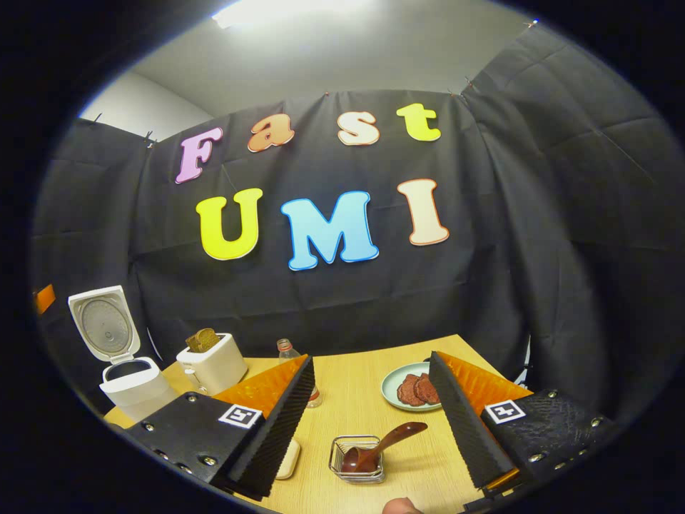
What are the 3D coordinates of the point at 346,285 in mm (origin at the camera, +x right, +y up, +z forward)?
(15, -126, 903)

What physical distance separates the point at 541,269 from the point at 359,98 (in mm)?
1228

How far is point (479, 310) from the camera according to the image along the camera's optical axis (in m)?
0.808

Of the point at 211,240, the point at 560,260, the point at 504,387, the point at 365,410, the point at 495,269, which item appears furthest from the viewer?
the point at 211,240

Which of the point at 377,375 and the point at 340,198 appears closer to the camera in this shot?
the point at 377,375

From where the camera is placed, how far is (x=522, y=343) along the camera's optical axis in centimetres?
64.3

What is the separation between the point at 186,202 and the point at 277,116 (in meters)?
0.664

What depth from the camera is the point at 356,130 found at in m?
0.923

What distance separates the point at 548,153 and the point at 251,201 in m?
1.224

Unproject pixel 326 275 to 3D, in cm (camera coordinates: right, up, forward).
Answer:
(-6.4, -8.1, 91.3)

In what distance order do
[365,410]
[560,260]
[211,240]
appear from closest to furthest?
1. [365,410]
2. [560,260]
3. [211,240]

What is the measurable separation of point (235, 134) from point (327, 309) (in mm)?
1086

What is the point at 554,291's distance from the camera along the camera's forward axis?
54.3 cm

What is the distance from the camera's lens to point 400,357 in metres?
0.660

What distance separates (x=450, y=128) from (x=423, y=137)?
0.174 m

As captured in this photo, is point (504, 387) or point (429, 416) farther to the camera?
point (429, 416)

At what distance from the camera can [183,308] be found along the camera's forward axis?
0.940 m

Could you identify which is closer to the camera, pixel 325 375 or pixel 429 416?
pixel 429 416

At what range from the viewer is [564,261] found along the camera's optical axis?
1.684ft

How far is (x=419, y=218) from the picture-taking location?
87.8 cm

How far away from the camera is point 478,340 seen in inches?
30.76

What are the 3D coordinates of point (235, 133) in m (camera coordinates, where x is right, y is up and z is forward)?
(-0.581, 0.719, 0.940)

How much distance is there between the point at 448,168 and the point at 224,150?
1.095 m
